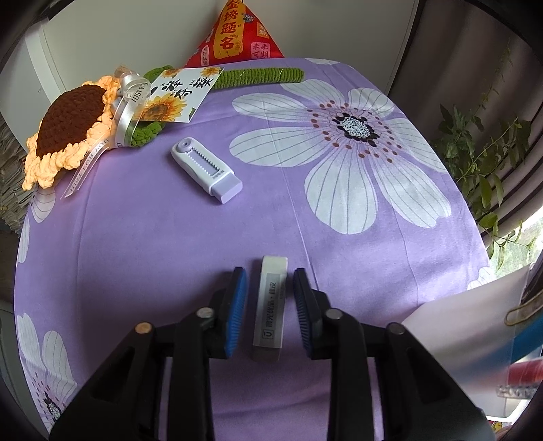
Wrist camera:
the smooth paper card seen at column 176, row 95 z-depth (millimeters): 175
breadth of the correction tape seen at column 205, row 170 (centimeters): 2.5
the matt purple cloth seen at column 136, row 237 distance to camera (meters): 0.133
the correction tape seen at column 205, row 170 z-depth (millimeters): 145
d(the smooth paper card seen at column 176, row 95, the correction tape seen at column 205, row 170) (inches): 4.5
